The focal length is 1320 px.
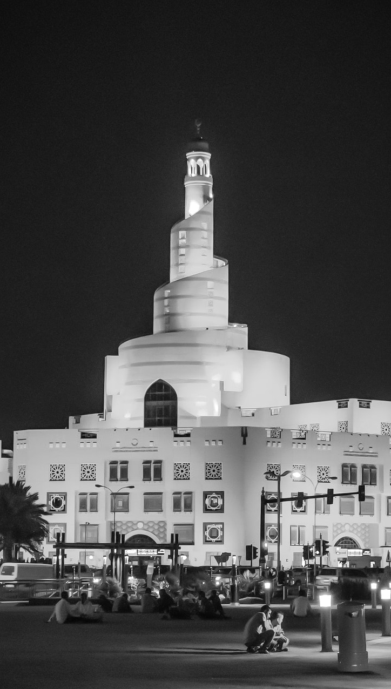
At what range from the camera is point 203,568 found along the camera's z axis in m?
75.6

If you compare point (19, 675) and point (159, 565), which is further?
point (159, 565)

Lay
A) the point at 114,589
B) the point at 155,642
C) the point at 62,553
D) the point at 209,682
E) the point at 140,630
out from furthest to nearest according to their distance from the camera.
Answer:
the point at 62,553
the point at 114,589
the point at 140,630
the point at 155,642
the point at 209,682

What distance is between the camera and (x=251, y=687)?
16903 mm

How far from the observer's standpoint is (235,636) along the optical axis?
28.9m

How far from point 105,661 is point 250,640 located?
3156 millimetres

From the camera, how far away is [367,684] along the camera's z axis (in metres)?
17.4

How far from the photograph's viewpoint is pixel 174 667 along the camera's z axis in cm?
2013

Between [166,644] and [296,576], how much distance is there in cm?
4718

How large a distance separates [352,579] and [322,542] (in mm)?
8889

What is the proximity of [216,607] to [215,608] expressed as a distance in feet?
0.15

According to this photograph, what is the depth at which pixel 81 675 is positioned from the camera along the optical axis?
18.7 m

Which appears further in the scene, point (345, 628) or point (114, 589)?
point (114, 589)

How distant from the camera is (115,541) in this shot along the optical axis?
66478 mm

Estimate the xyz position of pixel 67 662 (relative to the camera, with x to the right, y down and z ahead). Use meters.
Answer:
(-2.06, 5.12, 20.99)

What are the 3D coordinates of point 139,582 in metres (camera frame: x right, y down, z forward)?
(-2.62, 11.18, 61.45)

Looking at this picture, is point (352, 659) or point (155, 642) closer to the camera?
point (352, 659)

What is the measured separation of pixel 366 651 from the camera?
70.2ft

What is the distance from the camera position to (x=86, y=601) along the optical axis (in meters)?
36.2

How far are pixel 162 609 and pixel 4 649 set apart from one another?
698 inches

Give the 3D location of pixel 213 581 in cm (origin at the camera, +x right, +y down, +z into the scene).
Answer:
(88, 1155, 6367)

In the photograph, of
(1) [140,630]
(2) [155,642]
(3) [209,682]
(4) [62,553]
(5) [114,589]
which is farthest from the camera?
(4) [62,553]

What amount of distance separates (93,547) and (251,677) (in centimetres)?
4573
